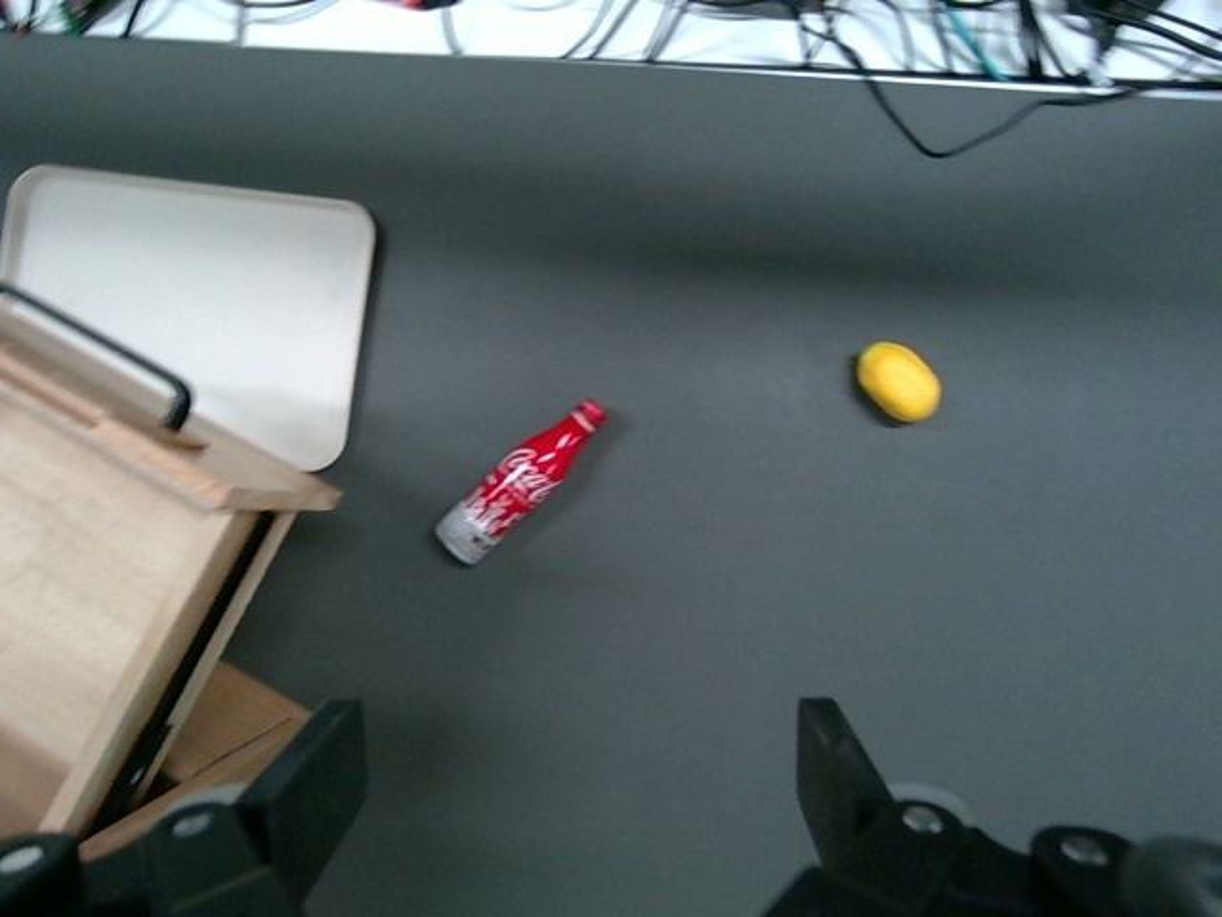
(1) If paper is unrolled rightward across the image from beyond both, which of the yellow lemon near <902, 383> or the red soda bottle near <531, 469> vanishes under it second?
Solution: the yellow lemon
(2) After spinning the image half a turn, is the yellow lemon near <902, 383> on the right-hand side?
Solution: no
